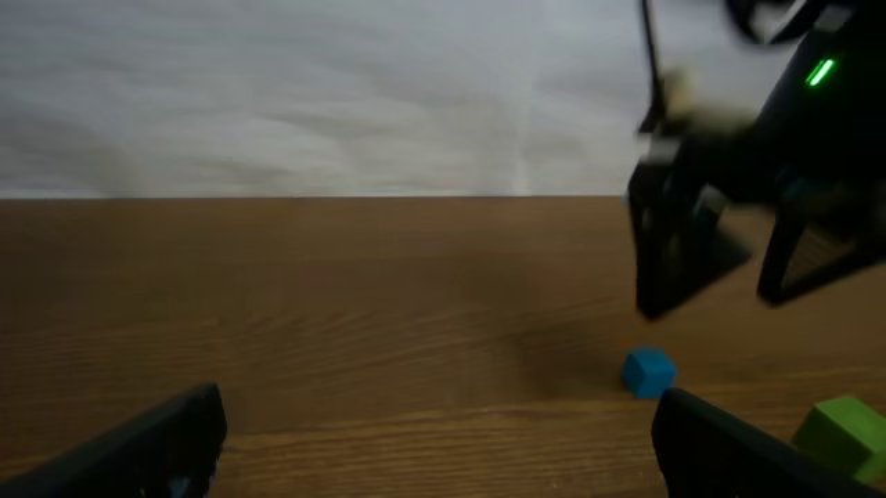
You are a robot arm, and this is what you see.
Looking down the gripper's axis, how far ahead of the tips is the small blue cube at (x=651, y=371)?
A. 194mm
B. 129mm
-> A. 194mm
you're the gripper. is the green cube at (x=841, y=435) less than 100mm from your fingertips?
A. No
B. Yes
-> A. No
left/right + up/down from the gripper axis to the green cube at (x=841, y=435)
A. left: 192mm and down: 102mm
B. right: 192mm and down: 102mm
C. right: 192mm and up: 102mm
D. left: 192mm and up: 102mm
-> B. right: 192mm and down: 102mm
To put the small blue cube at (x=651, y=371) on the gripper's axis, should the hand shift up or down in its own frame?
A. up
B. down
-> B. down
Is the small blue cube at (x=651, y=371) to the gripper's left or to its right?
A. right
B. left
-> A. right
